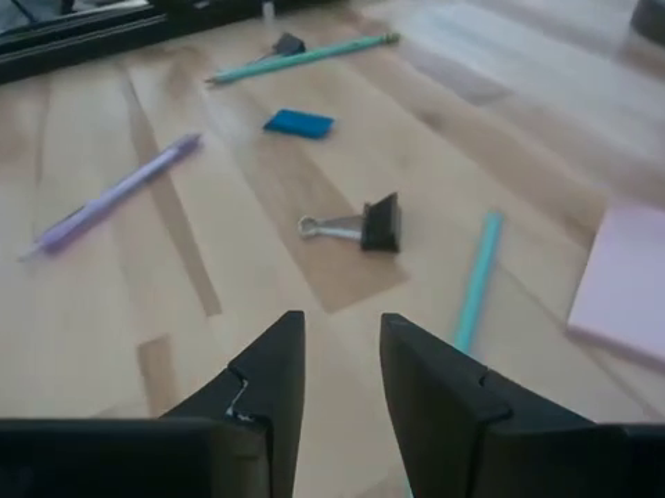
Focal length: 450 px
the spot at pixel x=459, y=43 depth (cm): 41.5
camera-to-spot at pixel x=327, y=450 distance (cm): 16.8
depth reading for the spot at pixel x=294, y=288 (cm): 22.4
